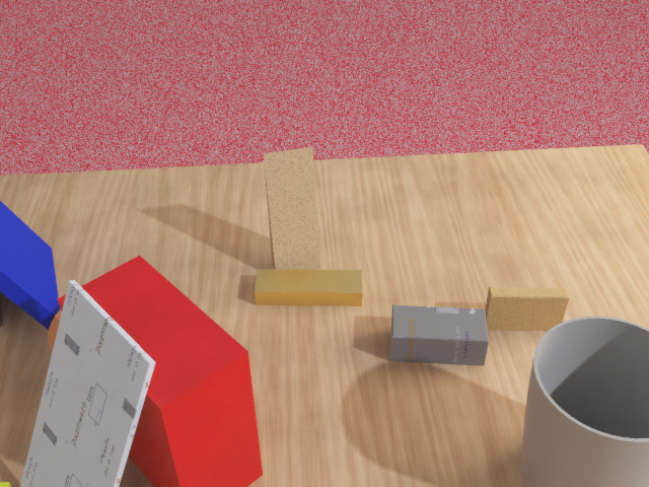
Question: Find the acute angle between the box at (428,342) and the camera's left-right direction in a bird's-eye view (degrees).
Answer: About 4°.

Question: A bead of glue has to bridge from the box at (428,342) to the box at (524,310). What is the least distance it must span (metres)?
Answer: About 0.006 meters.

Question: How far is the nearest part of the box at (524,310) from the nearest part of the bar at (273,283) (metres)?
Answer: About 0.104 meters.

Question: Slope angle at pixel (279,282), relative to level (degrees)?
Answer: About 0°.

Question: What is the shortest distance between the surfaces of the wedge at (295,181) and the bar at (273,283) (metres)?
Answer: About 0.004 meters.

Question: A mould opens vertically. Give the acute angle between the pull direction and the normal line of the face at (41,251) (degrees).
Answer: About 66°.

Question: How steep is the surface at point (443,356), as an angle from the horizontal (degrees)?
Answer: About 90°.

